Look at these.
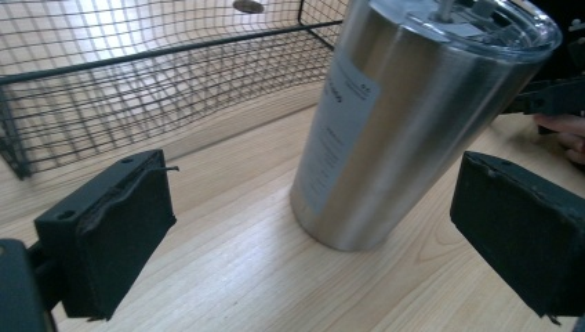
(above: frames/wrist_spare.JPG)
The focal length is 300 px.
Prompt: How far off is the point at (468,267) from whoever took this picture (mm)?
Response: ~232 millimeters

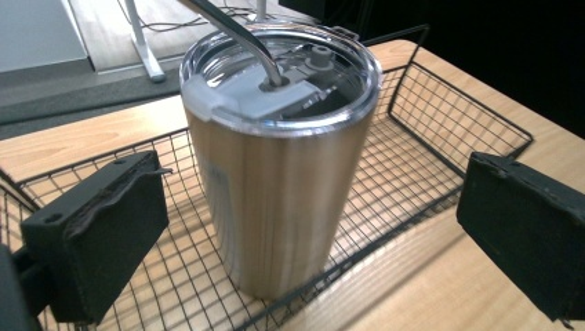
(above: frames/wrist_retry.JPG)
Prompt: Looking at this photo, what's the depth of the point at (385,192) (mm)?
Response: ~298 millimeters

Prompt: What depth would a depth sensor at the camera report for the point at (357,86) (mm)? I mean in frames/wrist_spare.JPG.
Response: ~136 millimeters

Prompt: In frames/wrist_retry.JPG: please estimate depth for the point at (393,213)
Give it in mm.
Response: ~282 millimeters

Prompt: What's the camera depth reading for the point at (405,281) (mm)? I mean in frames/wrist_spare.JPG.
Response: ~215 millimeters

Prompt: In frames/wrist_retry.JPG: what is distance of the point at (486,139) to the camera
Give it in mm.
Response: ~365 millimeters

